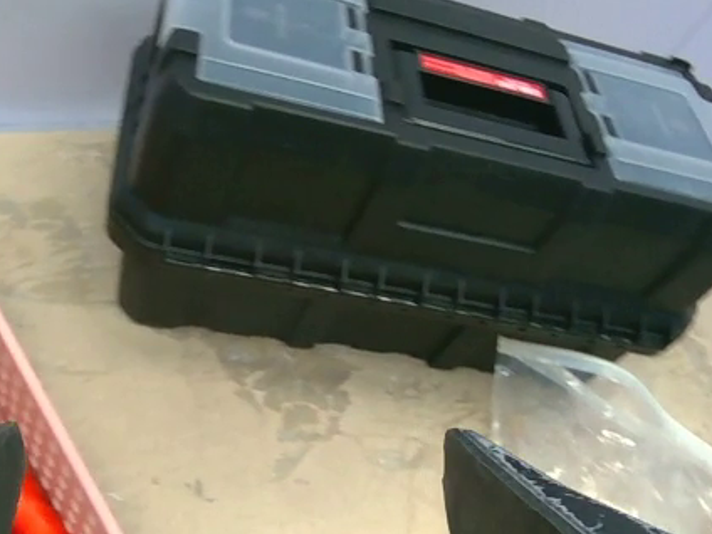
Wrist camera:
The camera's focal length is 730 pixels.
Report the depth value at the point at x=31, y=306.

Approx. 48.5 cm

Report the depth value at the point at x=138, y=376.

Approx. 48.3 cm

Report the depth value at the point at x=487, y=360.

Approx. 58.3 cm

